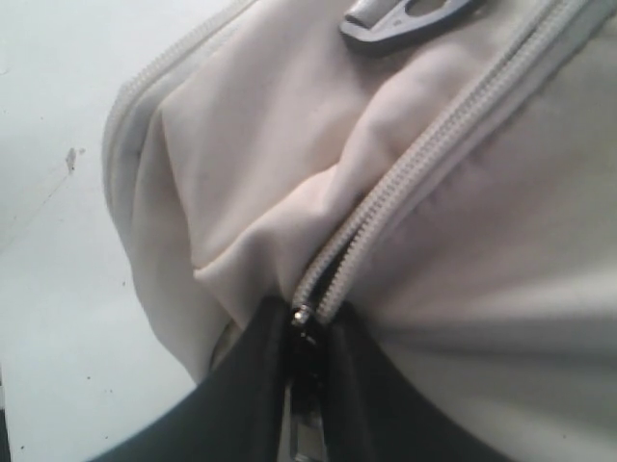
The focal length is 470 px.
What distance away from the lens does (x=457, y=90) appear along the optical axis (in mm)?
119

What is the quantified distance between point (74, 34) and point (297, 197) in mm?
270

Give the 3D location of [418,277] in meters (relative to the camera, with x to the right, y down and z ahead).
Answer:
(0.030, 0.018, 0.129)

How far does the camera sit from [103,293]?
25.7 cm

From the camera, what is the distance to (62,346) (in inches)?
9.99

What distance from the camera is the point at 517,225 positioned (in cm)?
12.9

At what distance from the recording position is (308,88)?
14.3 centimetres

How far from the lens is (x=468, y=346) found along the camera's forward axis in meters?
0.133

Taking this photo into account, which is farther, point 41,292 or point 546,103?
point 41,292

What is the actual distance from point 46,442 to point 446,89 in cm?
25.3

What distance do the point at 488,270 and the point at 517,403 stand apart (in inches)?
1.66

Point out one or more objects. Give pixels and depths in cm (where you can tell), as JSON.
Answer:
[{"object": "grey strap ring", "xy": [406, 14]}, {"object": "main zip", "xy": [434, 144], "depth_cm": 11.5}]

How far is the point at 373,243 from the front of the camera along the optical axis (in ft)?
0.384

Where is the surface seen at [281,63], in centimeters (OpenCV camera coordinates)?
(-0.8, -4.5, 14.5)

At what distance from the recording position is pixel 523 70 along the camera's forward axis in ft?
0.378

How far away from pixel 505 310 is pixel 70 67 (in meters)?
0.299

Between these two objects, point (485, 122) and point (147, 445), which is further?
point (485, 122)

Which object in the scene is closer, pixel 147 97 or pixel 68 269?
pixel 147 97
